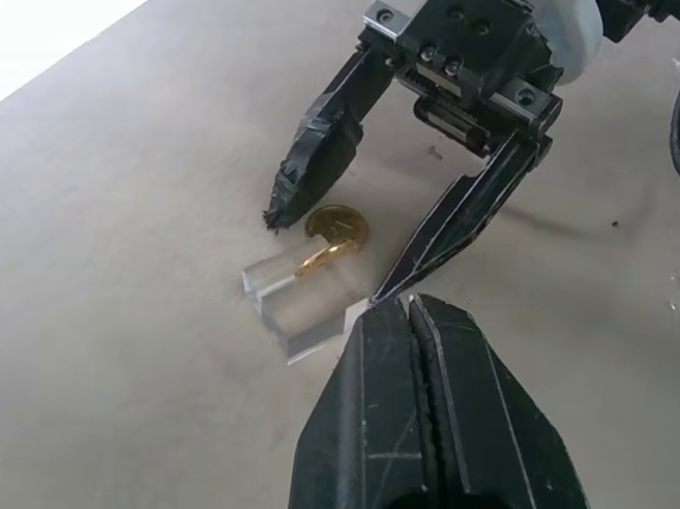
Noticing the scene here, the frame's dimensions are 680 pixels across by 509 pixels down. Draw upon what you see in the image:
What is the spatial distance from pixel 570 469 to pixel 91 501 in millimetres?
132

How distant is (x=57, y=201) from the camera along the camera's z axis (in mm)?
204

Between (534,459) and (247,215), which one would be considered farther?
(247,215)

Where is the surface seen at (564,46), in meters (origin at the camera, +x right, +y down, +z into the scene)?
(0.073, -0.067, 0.178)

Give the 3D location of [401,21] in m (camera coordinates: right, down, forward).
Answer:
(0.021, -0.079, 0.188)

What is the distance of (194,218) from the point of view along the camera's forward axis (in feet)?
0.665

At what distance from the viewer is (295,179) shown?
0.195 meters

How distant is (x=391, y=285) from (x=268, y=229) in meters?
0.051

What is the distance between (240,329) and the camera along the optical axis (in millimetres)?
179

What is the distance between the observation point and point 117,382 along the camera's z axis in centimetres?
16.4

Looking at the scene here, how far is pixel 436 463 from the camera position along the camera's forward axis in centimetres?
6.0

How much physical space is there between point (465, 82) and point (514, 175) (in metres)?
0.033

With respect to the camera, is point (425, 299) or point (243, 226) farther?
point (243, 226)

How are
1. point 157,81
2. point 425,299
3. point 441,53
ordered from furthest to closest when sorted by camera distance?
1. point 157,81
2. point 441,53
3. point 425,299

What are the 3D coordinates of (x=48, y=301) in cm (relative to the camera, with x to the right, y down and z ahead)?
(-9.5, 1.5, 17.9)

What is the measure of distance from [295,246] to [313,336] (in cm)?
3.7

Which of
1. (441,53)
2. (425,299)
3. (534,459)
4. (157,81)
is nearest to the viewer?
(534,459)

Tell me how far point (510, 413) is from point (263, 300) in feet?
0.413

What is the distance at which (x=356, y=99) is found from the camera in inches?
7.96

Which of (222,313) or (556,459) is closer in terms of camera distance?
(556,459)

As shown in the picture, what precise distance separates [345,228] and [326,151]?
1.14 inches

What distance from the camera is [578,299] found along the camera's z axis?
0.189 m

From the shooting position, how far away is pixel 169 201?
0.677 feet
